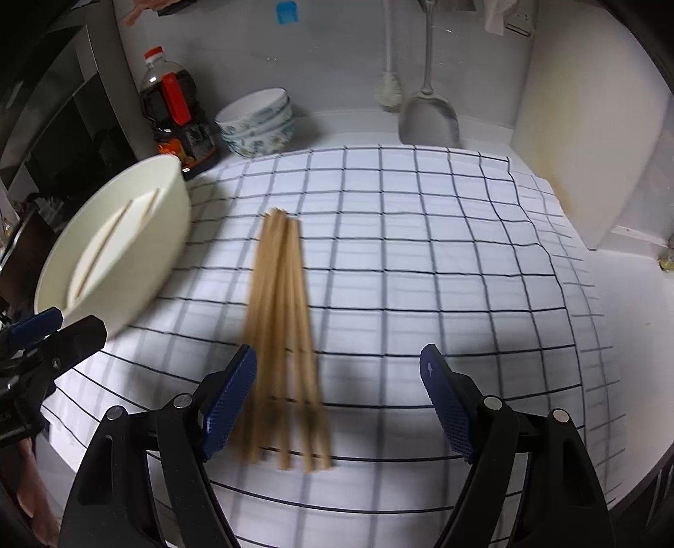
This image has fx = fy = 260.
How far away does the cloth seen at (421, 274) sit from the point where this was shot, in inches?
About 8.7 inches
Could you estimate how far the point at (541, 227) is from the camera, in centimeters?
About 24.1 centimeters
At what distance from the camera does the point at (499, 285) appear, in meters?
About 0.207 meters
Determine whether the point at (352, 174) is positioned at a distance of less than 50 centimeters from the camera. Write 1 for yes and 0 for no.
1
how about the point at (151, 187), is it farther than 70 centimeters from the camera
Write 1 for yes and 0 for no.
0
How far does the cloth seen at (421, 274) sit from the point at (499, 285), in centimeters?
About 7.7 centimeters
